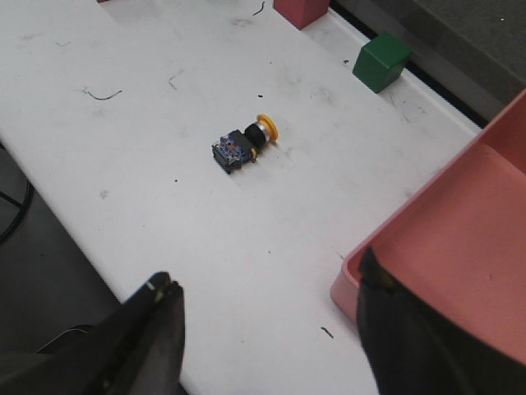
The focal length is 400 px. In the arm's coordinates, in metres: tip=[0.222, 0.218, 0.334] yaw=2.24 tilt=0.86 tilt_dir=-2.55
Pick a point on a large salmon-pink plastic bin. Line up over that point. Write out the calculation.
Large salmon-pink plastic bin: at (454, 244)
Spot straight below the gripper: (241, 377)
Gap right in the picture ≈ 0.238 m
Gap up in the picture ≈ 0.133 m
Picture right, in the arm's axes = (cos(yaw), sin(yaw)) = (cos(2.24), sin(2.24)) = (-0.620, 0.784)
Picture up, in the arm's axes = (-sin(yaw), cos(yaw)) = (-0.784, -0.620)
Move = gap right × picture right + gap up × picture up = 0.238 × (-0.620, 0.784) + 0.133 × (-0.784, -0.620) = (-0.252, 0.104) m
Goal = tip + move = (0.222, 0.218) + (-0.252, 0.104) = (-0.030, 0.322) m
Distance to move = √((-0.252)² + 0.104²) = 0.273 m
Lined up before moving (within 0.02 m)? 0.273 ≥ 0.02, so no
